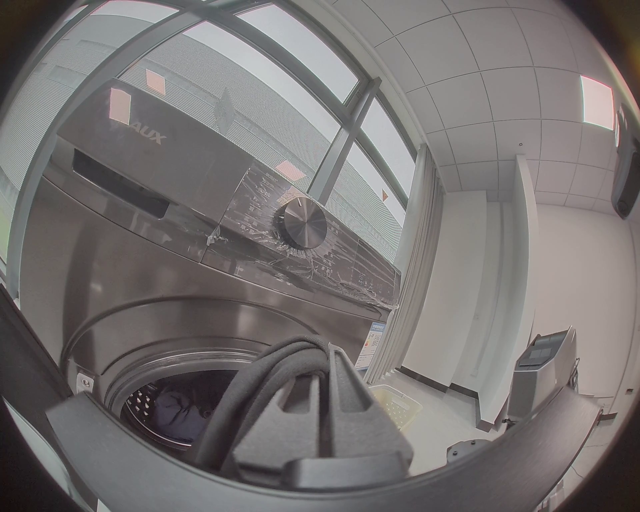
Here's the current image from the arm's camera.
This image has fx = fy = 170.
Between the surface at (385,145) and the surface at (457,353), what's the distance? Round it.
Looks like 2.6 m.
Estimate how far from the lens the surface at (307,331) is. Round it.
Its depth is about 0.2 m.
distance from camera to the surface at (457,353)? Round it.
Approximately 1.6 m.
From the camera, how far is the surface at (402,368)? Round it.
I'd estimate 2.0 m.
Which is closest to the camera between the surface at (189,150) and the surface at (450,366)?
The nearer one is the surface at (189,150).
How far into the scene is the surface at (443,124), counting from the camera? Round it.
Roughly 1.4 m.
Distance of the surface at (385,145) from camera < 3 m? True or false?
true
